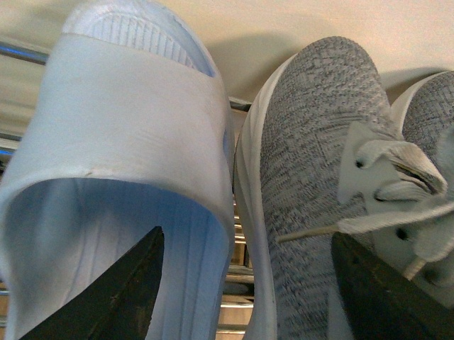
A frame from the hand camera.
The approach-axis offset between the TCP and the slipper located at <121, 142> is 7 mm.
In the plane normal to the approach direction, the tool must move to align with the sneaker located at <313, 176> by 28 mm to the right and 9 mm up.
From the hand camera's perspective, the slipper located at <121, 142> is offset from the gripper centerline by 33 mm up.
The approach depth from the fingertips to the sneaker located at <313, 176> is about 27 mm.
